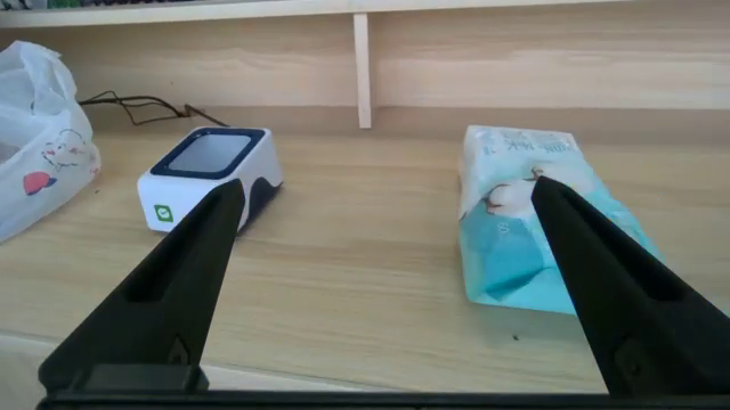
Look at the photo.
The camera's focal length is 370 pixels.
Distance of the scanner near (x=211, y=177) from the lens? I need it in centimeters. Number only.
33
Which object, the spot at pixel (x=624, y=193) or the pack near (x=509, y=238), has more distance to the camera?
spot at pixel (x=624, y=193)
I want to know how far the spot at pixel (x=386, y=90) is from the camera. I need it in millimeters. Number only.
617
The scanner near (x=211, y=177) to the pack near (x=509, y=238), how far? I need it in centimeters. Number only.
25
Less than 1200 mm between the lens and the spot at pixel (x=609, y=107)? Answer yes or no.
yes
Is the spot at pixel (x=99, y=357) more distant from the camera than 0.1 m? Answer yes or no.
no
